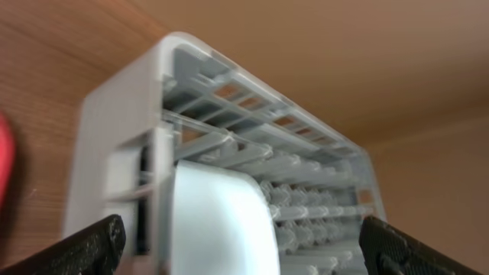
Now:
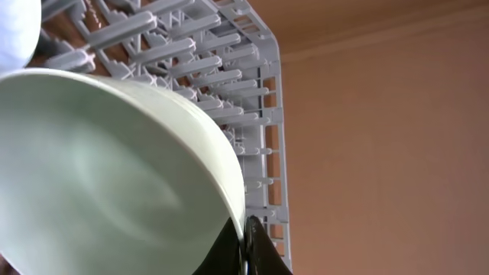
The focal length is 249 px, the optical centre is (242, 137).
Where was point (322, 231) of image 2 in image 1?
out of view
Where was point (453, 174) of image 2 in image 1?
out of view
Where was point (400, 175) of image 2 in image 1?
out of view
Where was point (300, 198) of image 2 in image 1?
out of view
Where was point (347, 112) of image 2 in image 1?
[450, 207]
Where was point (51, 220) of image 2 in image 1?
out of view
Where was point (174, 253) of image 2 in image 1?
out of view
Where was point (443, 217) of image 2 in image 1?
out of view
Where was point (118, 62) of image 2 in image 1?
hidden
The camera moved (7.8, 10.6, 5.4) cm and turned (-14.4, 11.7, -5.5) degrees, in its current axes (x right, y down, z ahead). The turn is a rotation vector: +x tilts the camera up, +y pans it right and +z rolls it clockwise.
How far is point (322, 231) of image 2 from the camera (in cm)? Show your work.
In image 1: out of view, so can't triangulate
Depth ≈ 61.2 cm
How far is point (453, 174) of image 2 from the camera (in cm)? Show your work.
In image 1: out of view, so can't triangulate
Depth ≈ 52.0 cm
